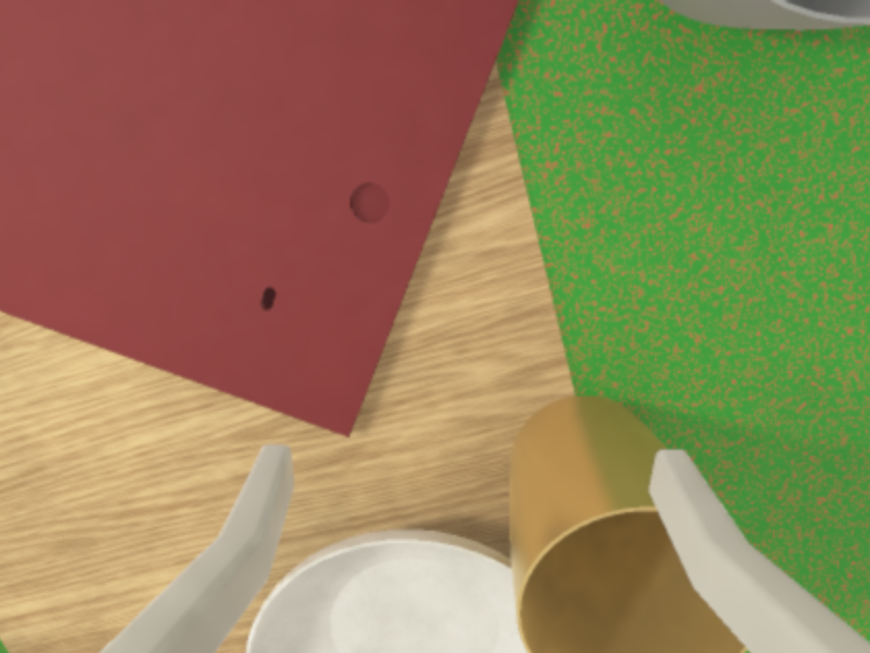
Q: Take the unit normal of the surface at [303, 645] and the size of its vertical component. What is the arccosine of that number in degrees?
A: 31 degrees
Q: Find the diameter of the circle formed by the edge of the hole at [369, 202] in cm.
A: 1.5 cm
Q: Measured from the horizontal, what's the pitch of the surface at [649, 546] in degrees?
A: 85 degrees
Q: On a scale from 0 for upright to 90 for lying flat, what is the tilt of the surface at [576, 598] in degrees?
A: 4 degrees
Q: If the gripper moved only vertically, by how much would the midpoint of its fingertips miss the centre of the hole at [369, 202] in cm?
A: 4.9 cm
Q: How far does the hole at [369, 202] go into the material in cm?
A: 0.4 cm
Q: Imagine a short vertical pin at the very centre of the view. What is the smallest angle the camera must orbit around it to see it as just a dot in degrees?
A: 17 degrees
